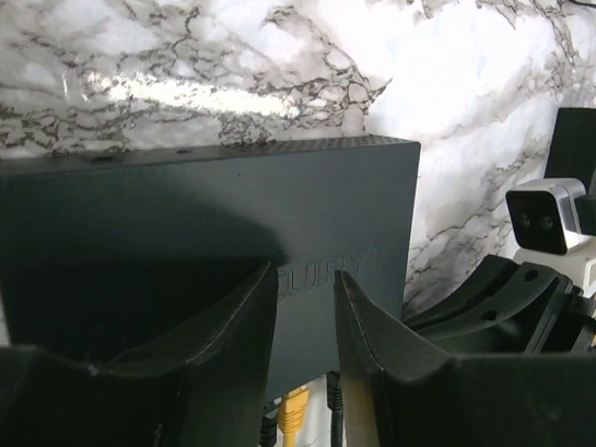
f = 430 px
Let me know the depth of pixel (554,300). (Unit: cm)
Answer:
21.5cm
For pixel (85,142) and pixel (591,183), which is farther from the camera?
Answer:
pixel (591,183)
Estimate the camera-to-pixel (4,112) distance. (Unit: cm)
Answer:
11.5cm
